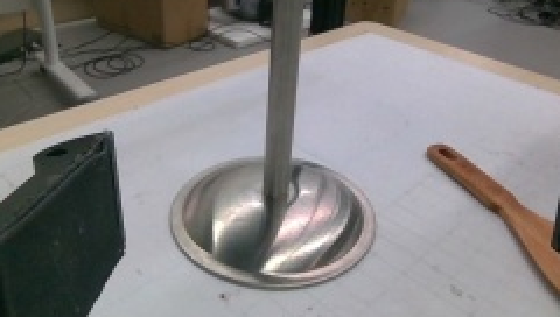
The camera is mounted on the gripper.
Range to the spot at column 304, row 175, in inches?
~16.2 inches
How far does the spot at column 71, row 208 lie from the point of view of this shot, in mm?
~76 millimeters
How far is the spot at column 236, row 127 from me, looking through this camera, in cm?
~48.9 centimeters
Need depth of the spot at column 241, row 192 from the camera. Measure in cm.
~39.1 centimeters
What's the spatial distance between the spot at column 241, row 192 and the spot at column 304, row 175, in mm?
~55 millimeters
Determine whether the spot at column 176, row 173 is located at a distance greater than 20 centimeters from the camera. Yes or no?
Yes
